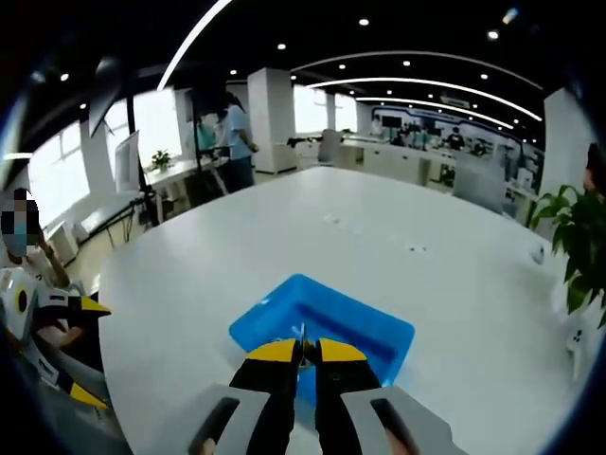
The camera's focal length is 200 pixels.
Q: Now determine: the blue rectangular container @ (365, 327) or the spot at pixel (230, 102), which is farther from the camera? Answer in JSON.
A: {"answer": "spot at pixel (230, 102)"}
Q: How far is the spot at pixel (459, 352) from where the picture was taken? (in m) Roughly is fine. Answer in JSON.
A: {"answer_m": 0.18}
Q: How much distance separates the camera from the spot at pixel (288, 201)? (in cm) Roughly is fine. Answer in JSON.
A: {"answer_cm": 64}
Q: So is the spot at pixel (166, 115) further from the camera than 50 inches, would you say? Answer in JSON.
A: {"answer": true}
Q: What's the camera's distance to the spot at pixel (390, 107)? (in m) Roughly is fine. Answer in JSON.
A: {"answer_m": 4.07}
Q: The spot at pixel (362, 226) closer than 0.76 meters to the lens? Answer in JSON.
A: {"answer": true}
